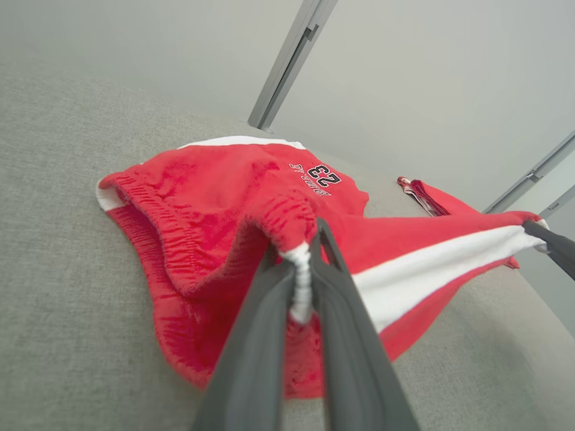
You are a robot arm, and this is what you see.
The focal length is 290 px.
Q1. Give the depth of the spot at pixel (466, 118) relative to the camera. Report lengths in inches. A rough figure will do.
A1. 33

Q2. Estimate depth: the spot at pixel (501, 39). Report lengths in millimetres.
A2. 674

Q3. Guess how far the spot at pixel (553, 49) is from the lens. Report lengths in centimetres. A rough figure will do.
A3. 71

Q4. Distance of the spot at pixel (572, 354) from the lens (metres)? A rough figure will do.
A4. 0.38

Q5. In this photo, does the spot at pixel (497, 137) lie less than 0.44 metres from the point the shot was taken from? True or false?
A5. false

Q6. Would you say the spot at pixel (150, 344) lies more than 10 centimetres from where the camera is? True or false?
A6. true

